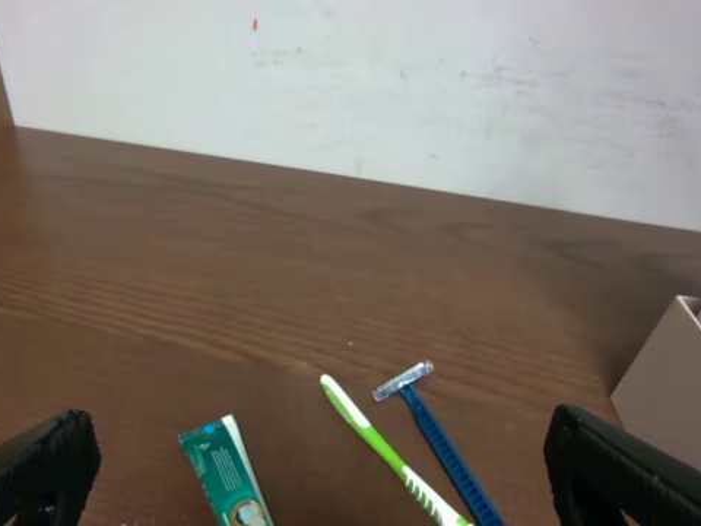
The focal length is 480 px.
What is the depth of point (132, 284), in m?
0.396
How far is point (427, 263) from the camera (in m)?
0.460
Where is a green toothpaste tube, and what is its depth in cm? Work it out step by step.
Location: (213, 447)
Edge pixels: (204, 488), (252, 469)
Apparent size = √((252 − 204)² + (488 − 469)²) = 52 px
True size ≈ 2.6 cm
Depth = focal length × true size / apparent size = 480 × 2.6 / 52 = 24.0 cm
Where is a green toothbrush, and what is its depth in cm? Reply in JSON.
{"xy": [431, 501], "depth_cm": 24.6}
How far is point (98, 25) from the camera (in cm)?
57.1
